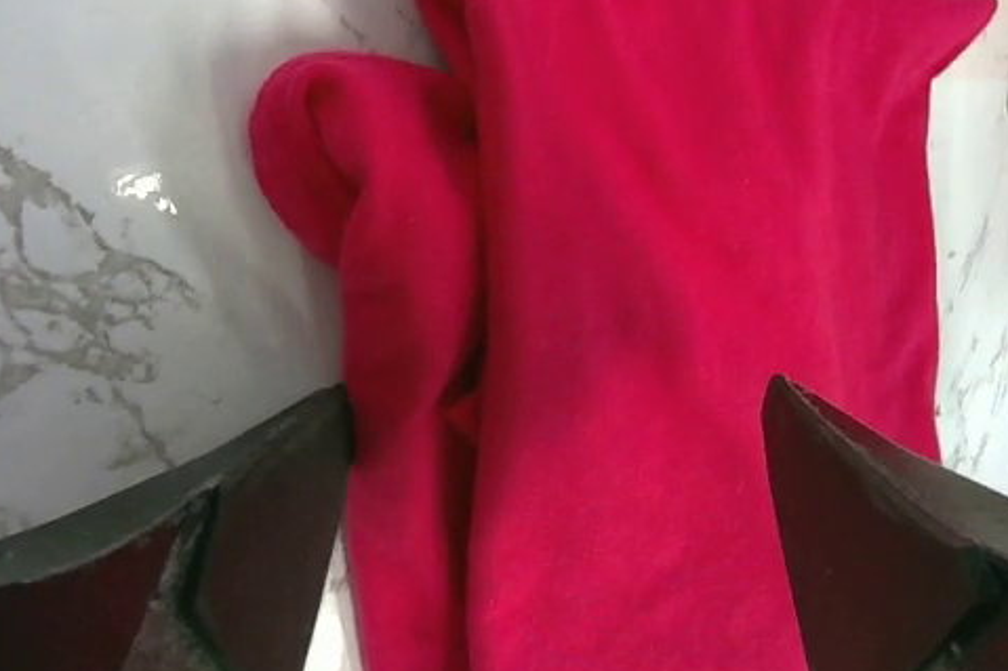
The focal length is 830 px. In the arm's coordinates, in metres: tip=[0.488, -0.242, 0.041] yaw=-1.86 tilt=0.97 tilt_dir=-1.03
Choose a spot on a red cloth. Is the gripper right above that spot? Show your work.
Red cloth: at (649, 207)
Spot straight below the gripper: (551, 403)
Offset right in the image: about 0.024 m
Offset up in the image: about 0.033 m
Image right, in the arm's axes = (cos(yaw), sin(yaw)) = (cos(-1.86), sin(-1.86)) = (-0.285, -0.958)
Image up, in the arm's axes = (-sin(yaw), cos(yaw)) = (0.958, -0.285)
Move = offset right * image right + offset up * image up = 0.024 * (-0.285, -0.958) + 0.033 * (0.958, -0.285) = (0.025, -0.032) m
Target = tip + move = (0.488, -0.242) + (0.025, -0.032) = (0.513, -0.274) m
Length of the move = sqrt(0.025^2 + (-0.032)^2) = 0.041 m
Lined up (within 0.02 m)? 0.041 >= 0.02, so no
